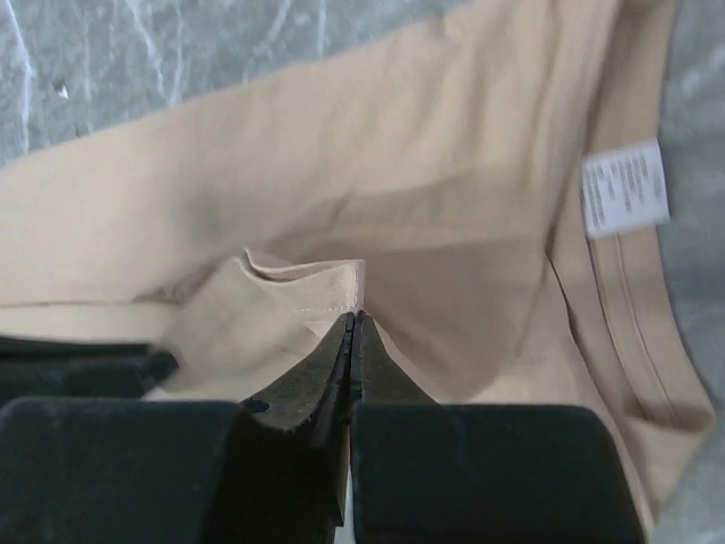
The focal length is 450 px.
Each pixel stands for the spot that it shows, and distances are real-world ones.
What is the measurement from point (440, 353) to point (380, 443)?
19.1 centimetres

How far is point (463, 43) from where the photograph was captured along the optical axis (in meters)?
0.19

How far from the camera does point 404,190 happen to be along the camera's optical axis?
21.9 centimetres

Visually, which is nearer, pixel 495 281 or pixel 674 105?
pixel 674 105

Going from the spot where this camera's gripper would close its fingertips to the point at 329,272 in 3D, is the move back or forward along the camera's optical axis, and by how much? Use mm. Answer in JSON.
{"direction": "forward", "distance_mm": 19}

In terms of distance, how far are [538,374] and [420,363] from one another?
55 millimetres

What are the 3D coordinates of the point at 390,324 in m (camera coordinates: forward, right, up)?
(0.222, 0.009, -0.027)

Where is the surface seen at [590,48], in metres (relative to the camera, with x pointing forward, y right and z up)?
(0.175, 0.087, 0.088)

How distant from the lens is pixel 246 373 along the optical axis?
0.803 feet

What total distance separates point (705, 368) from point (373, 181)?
0.17 m

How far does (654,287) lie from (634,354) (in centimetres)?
3.0

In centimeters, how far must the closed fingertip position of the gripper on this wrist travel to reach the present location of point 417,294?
7.7

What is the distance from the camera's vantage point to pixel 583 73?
0.18 meters

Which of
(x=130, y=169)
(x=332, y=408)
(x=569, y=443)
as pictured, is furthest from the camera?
(x=130, y=169)

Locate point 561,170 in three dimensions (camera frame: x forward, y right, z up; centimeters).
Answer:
(18.4, 7.9, 4.1)

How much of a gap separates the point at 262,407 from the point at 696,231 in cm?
17.8

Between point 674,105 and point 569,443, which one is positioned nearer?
point 569,443

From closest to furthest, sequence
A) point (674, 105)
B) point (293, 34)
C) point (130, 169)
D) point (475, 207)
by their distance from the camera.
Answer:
point (674, 105), point (475, 207), point (293, 34), point (130, 169)

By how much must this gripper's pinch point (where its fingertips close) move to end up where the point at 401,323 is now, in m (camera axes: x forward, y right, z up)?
(0.072, 0.020, -0.008)

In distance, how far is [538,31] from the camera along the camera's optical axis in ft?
0.59

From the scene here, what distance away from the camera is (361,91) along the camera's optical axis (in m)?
0.22

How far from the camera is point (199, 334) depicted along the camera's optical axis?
0.826 ft

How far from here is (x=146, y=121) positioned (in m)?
0.28

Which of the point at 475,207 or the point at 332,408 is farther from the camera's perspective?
the point at 475,207

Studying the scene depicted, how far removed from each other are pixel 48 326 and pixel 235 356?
0.24m

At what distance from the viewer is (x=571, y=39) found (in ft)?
0.58

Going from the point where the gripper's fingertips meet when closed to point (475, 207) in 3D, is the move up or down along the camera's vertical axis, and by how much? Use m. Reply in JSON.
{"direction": "up", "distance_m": 0.047}
